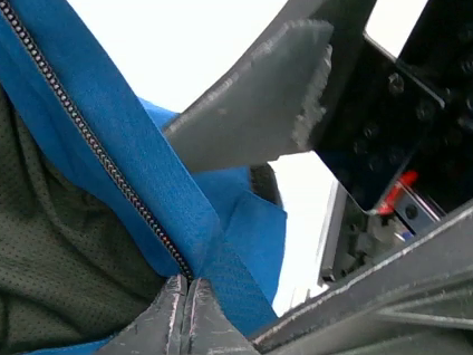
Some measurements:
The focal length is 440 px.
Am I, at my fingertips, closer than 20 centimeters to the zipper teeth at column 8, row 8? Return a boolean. True
